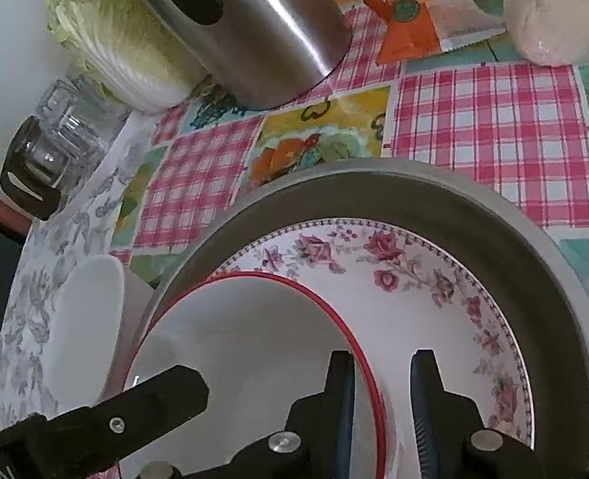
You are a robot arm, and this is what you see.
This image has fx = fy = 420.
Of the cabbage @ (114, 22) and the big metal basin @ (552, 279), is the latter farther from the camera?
No

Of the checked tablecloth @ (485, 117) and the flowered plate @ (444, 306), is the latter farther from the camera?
No

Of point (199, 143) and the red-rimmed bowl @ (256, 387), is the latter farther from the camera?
No

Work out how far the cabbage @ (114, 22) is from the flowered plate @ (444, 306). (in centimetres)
35.8 cm

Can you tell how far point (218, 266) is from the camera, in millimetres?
209 mm

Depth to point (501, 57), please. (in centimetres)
23.6 cm

